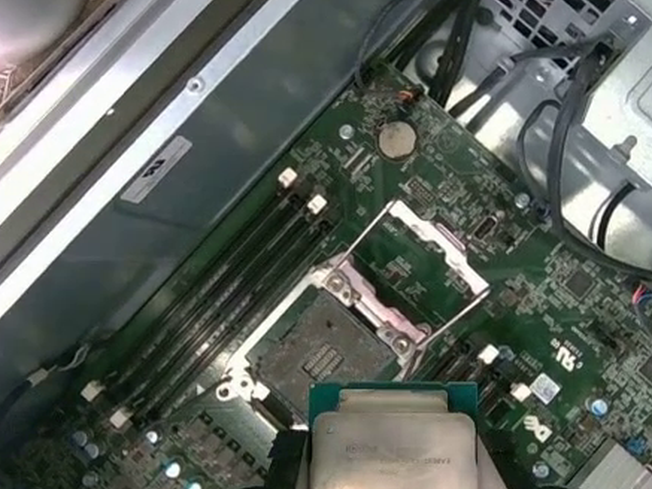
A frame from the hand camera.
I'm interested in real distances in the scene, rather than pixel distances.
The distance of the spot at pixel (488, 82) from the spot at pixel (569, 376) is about 16.6 centimeters.
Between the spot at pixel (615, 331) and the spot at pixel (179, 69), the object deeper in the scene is the spot at pixel (615, 331).
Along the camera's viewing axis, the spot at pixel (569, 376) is 30.5 centimeters out.
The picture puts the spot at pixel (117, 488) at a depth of 31.9 centimeters.
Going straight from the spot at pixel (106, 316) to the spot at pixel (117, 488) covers 9.1 centimeters.
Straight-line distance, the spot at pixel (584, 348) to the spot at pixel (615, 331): 1.9 centimeters.
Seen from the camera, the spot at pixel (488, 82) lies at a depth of 32.8 centimeters.
